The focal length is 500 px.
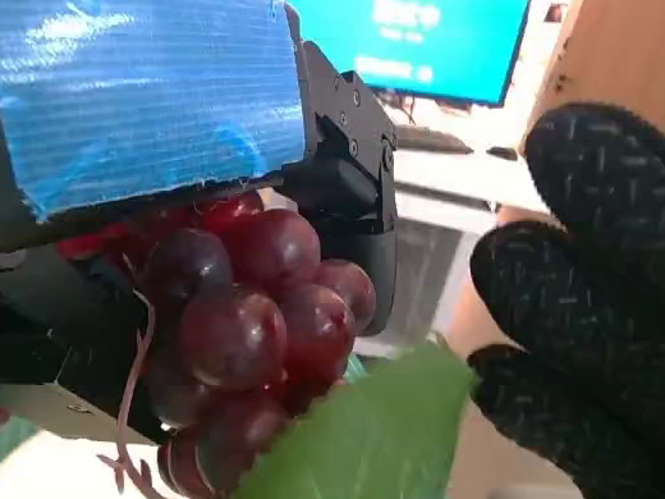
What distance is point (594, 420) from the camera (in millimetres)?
104

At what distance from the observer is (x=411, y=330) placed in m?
1.453

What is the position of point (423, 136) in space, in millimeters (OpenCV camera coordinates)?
(254, -316, 1425)

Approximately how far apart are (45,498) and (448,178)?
1053mm

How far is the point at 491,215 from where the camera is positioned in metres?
1.206

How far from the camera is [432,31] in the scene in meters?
1.206

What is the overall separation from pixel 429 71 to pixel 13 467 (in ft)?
3.944

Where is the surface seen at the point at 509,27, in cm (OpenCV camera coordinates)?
(42.0, -52.6, 121.9)

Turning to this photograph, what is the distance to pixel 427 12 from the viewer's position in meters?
1.189

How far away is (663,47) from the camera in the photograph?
8.617 feet

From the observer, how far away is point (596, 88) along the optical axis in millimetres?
2781

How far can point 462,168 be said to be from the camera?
129.5 centimetres

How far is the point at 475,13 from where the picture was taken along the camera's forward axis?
120.1 centimetres

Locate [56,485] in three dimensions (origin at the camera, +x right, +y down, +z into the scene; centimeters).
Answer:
(-15.4, 13.2, 26.8)
